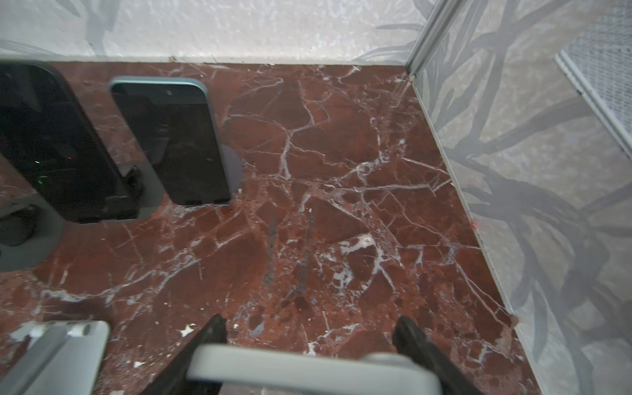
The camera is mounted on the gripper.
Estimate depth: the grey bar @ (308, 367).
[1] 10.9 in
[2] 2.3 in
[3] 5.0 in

[2]

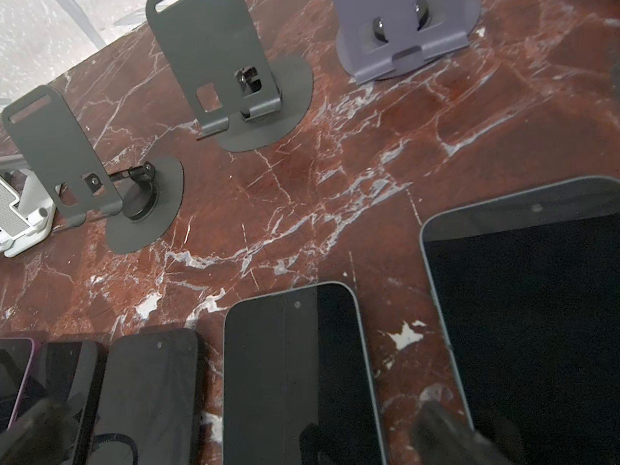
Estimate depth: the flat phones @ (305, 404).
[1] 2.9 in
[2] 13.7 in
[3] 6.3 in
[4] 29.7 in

[3]

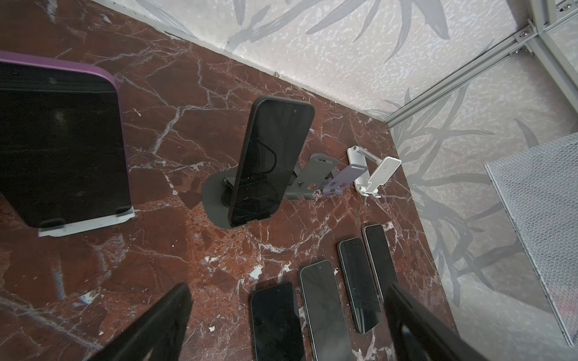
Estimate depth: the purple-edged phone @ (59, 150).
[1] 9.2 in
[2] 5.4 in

[2]

